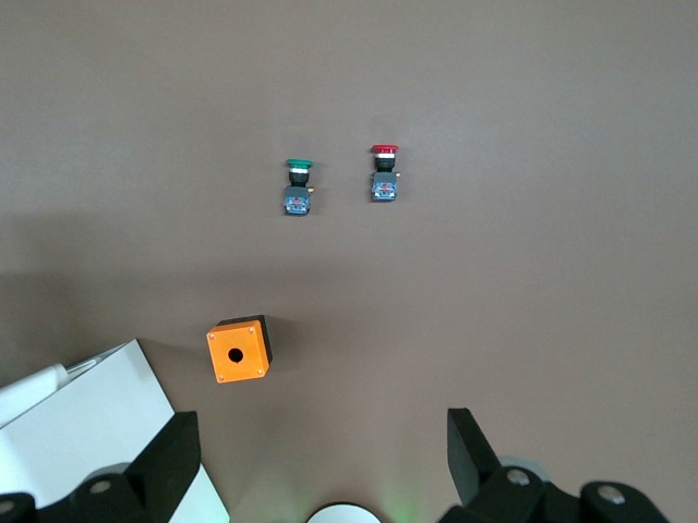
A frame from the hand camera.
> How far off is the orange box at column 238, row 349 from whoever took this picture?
0.619 meters
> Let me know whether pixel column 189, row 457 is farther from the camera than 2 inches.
yep
